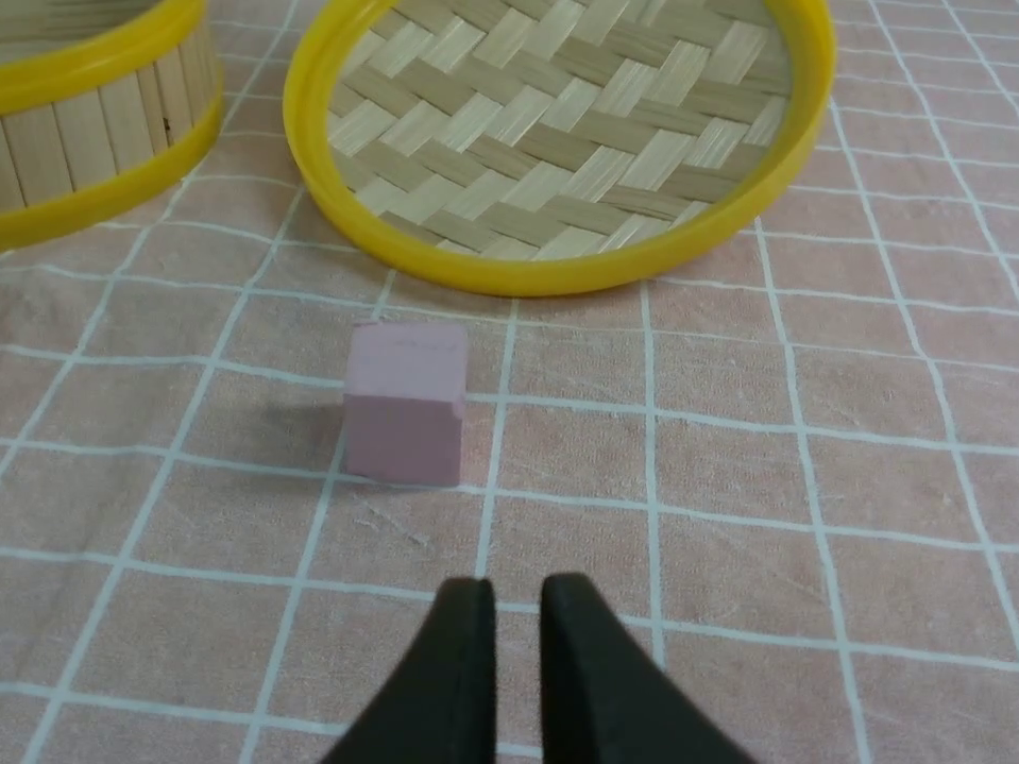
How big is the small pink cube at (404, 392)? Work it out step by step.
True span ≈ 4.8 cm
Edges: (399, 482), (409, 323)
Span in the image = √((409 − 399)² + (482 − 323)²) = 159 px
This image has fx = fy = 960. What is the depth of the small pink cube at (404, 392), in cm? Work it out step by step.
Distance = focal length × true span ÷ span in the image = 960 × 4.8 ÷ 159 = 29.0 cm
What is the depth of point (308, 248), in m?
0.378
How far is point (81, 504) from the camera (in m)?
0.279
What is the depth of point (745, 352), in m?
0.340
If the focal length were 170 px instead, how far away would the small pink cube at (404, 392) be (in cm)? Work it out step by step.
Distance = focal length × true span ÷ span in the image = 170 × 4.8 ÷ 159 = 5.1 cm
